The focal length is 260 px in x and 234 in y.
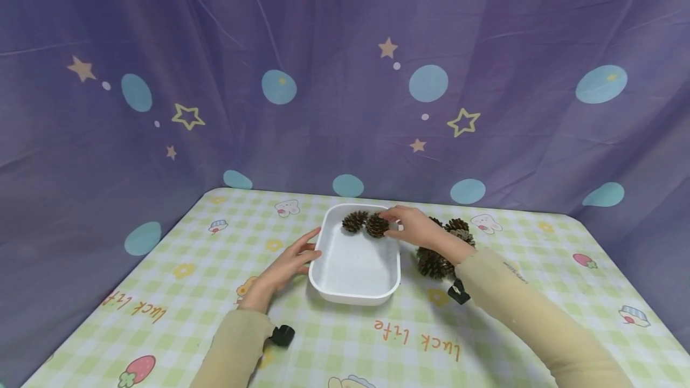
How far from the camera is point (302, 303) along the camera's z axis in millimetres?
470

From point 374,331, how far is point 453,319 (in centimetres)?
14.2

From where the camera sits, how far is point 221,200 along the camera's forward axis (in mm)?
696

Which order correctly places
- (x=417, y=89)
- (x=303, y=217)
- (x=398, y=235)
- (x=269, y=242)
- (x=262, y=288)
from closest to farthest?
(x=262, y=288), (x=398, y=235), (x=417, y=89), (x=269, y=242), (x=303, y=217)

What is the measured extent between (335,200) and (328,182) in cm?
6.3

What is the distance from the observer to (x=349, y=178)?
672 millimetres

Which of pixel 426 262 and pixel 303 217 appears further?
pixel 303 217

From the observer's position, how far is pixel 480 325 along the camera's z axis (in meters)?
0.445

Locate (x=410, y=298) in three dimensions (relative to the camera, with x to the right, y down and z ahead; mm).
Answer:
(110, 218, 484)

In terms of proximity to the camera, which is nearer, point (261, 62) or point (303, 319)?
point (303, 319)

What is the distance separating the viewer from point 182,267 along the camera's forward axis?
533 mm

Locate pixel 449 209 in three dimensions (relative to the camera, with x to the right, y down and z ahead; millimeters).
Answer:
(262, 45, 692)

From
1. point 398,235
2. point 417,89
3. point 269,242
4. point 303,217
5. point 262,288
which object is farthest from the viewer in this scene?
point 303,217

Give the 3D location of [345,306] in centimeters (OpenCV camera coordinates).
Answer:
(-1.3, 22.7, 46.5)

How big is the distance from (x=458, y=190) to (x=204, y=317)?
0.625 meters

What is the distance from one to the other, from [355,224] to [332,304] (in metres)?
0.195

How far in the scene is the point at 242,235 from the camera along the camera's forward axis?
60.0 cm

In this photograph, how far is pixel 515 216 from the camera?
0.657m

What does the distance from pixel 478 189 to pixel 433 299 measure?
0.336m

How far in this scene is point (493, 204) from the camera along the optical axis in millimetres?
680

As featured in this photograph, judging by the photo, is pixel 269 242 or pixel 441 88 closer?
pixel 441 88

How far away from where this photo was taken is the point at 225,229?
2.015 ft

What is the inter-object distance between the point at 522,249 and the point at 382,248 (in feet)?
1.018
